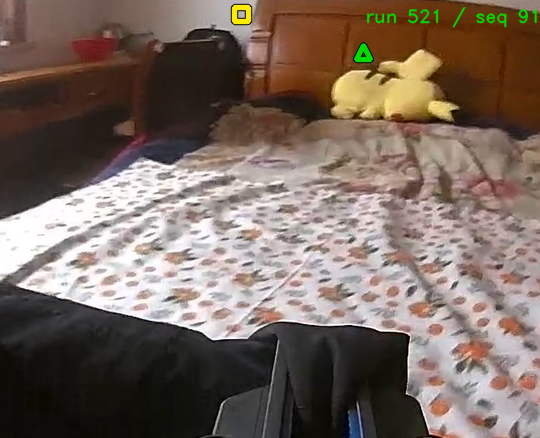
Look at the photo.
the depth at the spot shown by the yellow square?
Approx. 7.3 feet
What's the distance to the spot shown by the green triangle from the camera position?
Approx. 6.5 feet
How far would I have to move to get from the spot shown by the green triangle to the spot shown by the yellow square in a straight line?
Approx. 2.1 feet
